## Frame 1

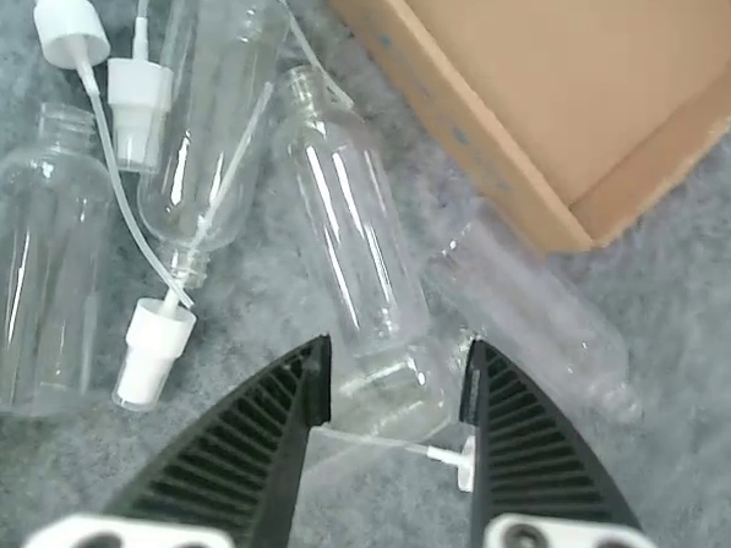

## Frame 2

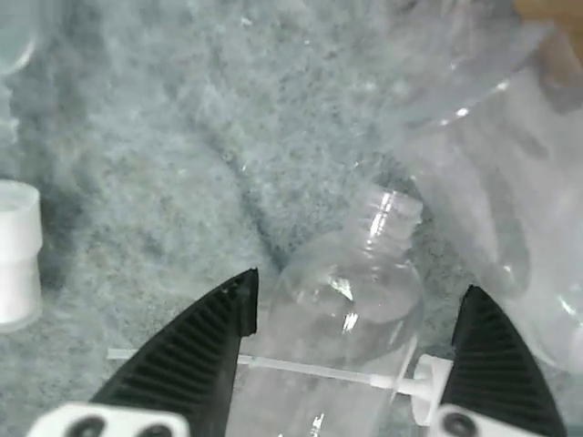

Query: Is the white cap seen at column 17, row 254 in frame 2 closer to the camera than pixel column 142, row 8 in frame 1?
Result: yes
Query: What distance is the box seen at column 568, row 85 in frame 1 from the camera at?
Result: 25.4 centimeters
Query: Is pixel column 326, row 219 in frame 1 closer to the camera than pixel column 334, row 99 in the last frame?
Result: no
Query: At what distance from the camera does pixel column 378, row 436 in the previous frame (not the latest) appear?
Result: 24.4 centimeters
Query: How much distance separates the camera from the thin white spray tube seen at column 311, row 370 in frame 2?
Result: 15.1 centimeters
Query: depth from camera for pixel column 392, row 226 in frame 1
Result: 24.6 centimeters
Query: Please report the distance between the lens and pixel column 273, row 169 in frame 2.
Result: 13.0 centimeters
